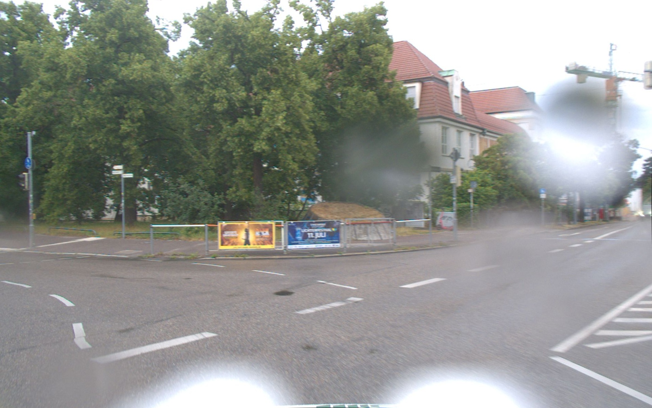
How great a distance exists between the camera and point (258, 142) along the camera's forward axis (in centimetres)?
2195

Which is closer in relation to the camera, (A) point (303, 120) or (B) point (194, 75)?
(B) point (194, 75)

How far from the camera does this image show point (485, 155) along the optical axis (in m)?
51.0

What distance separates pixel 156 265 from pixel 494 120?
2253 inches

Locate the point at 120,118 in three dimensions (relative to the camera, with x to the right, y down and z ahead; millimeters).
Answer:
(-10000, -3698, 25937)

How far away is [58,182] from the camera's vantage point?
90.8ft

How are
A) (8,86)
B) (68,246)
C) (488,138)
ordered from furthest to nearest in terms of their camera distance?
(488,138)
(8,86)
(68,246)

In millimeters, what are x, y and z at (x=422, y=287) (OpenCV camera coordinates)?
(1658, 1506, 10010)

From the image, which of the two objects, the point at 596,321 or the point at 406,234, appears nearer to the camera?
the point at 596,321

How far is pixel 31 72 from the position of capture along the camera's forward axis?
1249 inches

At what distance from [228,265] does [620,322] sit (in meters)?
10.2

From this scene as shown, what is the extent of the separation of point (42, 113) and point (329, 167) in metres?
15.5

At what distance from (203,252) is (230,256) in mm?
1272

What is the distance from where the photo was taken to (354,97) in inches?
1153

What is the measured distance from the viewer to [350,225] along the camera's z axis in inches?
919

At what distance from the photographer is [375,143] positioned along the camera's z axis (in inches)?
1294

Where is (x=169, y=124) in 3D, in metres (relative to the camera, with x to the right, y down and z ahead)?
(-9.66, -4.29, 32.71)

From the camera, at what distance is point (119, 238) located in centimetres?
2256

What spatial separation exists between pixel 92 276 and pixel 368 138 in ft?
64.3

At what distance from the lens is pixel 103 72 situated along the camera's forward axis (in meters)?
26.3

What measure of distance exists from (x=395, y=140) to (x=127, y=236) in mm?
14994

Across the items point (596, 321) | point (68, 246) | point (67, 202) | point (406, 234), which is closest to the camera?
point (596, 321)

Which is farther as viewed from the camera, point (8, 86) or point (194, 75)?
point (8, 86)
